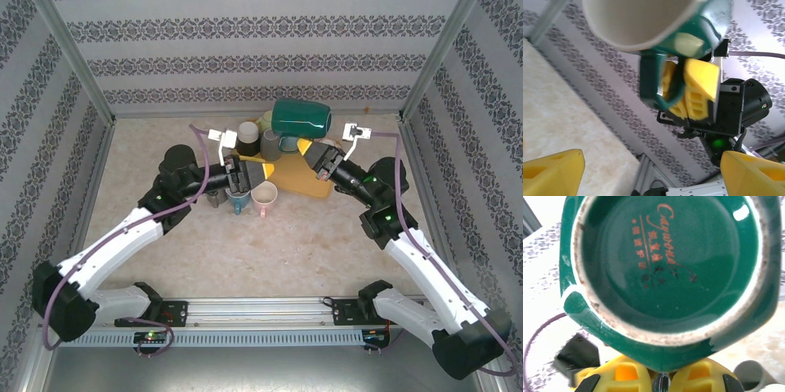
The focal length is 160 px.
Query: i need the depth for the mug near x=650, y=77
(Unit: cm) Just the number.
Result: 9.6
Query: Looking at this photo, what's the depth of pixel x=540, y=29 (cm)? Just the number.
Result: 68.5
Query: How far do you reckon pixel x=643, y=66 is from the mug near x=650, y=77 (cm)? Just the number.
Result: 0.9
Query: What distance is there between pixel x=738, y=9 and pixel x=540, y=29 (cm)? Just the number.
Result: 79.3
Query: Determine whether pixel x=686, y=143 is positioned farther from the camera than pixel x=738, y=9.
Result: yes
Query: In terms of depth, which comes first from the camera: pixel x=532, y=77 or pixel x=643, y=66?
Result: pixel x=643, y=66
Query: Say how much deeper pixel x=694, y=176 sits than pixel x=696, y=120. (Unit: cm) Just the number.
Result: 59.0
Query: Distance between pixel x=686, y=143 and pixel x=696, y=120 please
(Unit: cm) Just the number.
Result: 59.3
